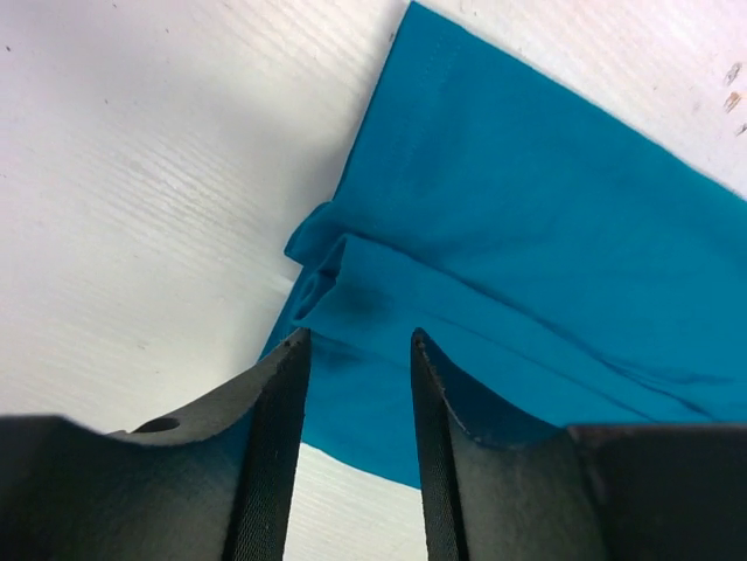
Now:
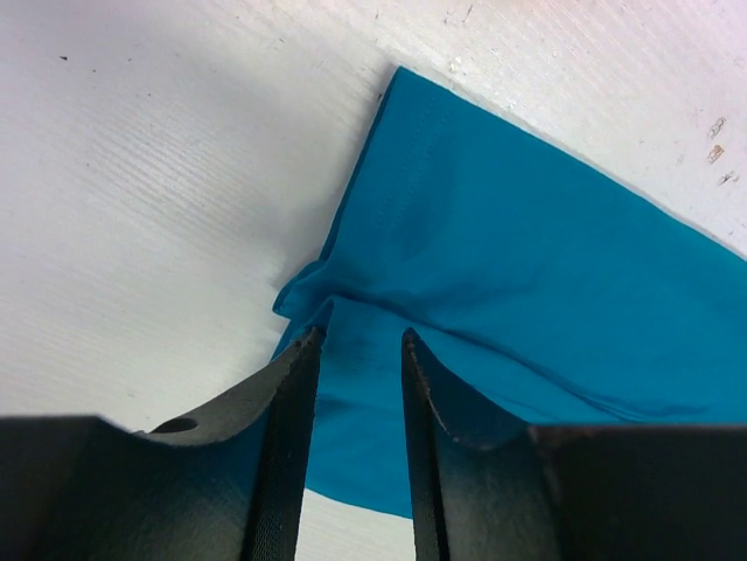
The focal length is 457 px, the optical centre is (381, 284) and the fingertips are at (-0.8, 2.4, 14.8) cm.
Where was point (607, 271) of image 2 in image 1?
[622, 222]
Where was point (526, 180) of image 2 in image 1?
[539, 122]
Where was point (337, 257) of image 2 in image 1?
[349, 195]
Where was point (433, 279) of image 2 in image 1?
[445, 223]
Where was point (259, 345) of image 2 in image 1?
[270, 299]
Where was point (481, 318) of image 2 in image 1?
[494, 268]
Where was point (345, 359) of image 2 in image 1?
[356, 306]
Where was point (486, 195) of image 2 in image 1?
[497, 136]
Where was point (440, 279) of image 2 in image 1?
[452, 224]
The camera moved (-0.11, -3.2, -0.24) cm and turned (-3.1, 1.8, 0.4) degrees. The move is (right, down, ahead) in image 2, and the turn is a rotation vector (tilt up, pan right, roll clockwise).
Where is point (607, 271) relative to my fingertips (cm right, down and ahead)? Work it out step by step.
In image 1: (622, 222)
Lens distortion: small
With the camera's turn undone = (622, 222) rotated by (3.1, -1.8, -0.4) degrees = (605, 196)
Disparity in y = 196 − 271 = -75 px
Pixels from centre = 196 − 284 = -88 px
Depth = (focal length × move down − pixels from centre × move ahead) ÷ disparity = (457 × (-3.2) − (-88) × (-0.24)) ÷ (-75) = (-1462.4 − 21.12) ÷ (-75) = -1483.52 ÷ (-75) = 19.8 cm
Right of the camera ≈ 10.0 cm
Down from the camera ≈ -0.5 cm
Offset = (right, down, depth) − fingertips = (10.0, -0.5, 19.8) − (-0.8, 2.4, 14.8) = (10.8, -2.9, 5.0) cm
Is that point where the fingertips would close? no
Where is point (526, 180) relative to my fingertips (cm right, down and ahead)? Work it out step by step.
In image 1: (539, 122)
Lens distortion: small
With the camera's turn undone = (539, 122) rotated by (3.1, -1.8, -0.4) degrees = (525, 94)
Disparity in y = 94 − 180 = -86 px
Pixels from centre = 94 − 284 = -190 px
Depth = (focal length × move down − pixels from centre × move ahead) ÷ disparity = (457 × (-3.2) − (-190) × (-0.24)) ÷ (-86) = (-1462.4 − 45.6) ÷ (-86) = -1508 ÷ (-86) = 17.5 cm
Right of the camera = (x − centre x) × depth ÷ focal length = (526 − 381) × 17.5 ÷ 457 = 5.6 cm
Down from the camera = (y − centre y) × depth ÷ focal length = (180 − 284) × 17.5 ÷ 457 = -4.0 cm
Offset = (right, down, depth) − fingertips = (5.6, -4.0, 17.5) − (-0.8, 2.4, 14.8) = (6.4, -6.4, 2.7) cm
Is that point where the fingertips would close? no
